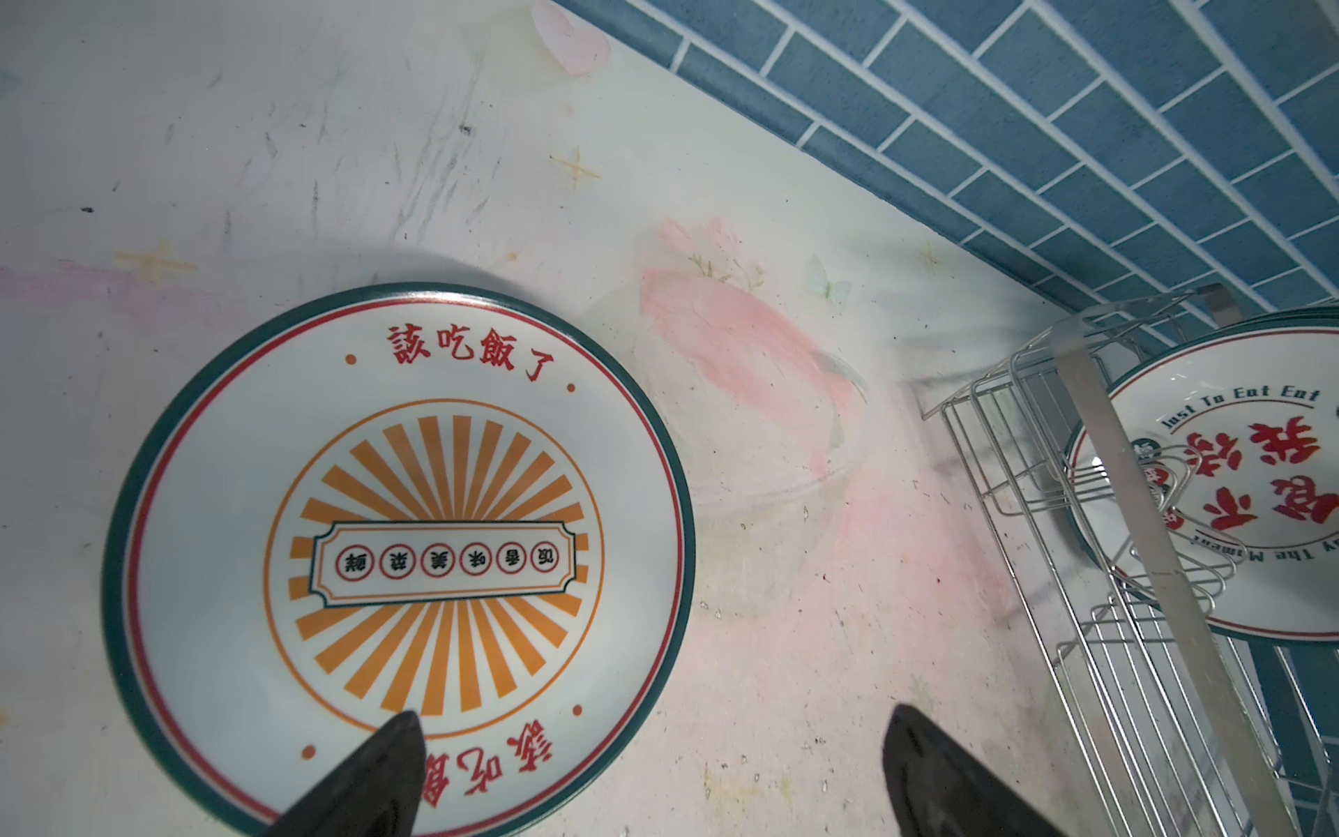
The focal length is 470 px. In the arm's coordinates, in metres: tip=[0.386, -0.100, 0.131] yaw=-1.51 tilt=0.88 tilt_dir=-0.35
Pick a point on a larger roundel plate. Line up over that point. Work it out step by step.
Larger roundel plate: at (402, 524)
Going straight down, the gripper lands at: (537, 683)
Offset right in the picture ≈ -0.052 m
Offset up in the picture ≈ 0.051 m
Picture right, in the arm's axes = (cos(yaw), sin(yaw)) = (cos(-1.51), sin(-1.51)) = (0.061, -0.998)
Picture up, in the arm's axes = (-sin(yaw), cos(yaw)) = (0.998, 0.061)
Move = offset right · picture right + offset up · picture up = -0.052 · (0.061, -0.998) + 0.051 · (0.998, 0.061) = (0.048, 0.055) m
Target = tip + move = (0.386, -0.100) + (0.048, 0.055) = (0.434, -0.045) m
Length of the move = √(0.048² + 0.055²) = 0.073 m
Lined up before the move (within 0.02 m)? 0.073 ≥ 0.02, so no
